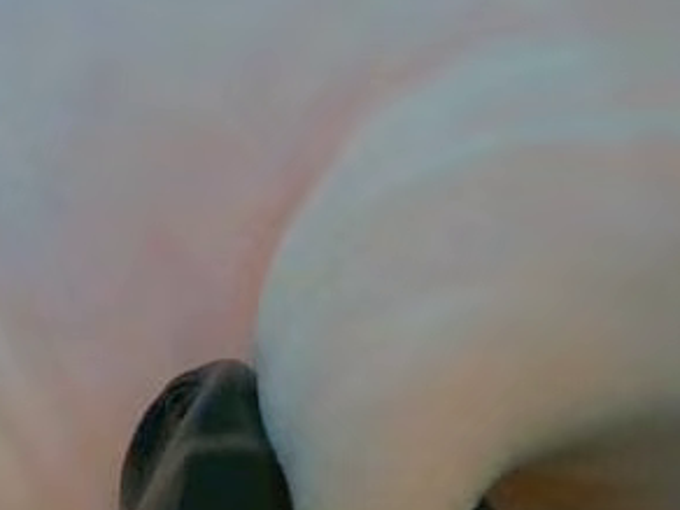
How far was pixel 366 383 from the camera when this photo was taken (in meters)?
0.070

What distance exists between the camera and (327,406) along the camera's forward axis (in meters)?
0.070

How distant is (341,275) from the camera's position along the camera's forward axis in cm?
8.1

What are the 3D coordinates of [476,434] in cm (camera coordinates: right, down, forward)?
(0.9, 1.3, 6.9)

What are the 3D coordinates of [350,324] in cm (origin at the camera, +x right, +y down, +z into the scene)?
(0.1, 0.6, 7.5)

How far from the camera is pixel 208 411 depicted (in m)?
0.073

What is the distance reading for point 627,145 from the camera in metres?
0.105

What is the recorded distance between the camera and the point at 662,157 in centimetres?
10.6

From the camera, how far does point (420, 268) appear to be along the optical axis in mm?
80

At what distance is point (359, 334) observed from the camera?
74 mm

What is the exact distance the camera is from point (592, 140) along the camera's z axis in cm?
10.4

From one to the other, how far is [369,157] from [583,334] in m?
0.032

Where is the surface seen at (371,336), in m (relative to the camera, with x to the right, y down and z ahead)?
(0.002, 0.006, 0.074)
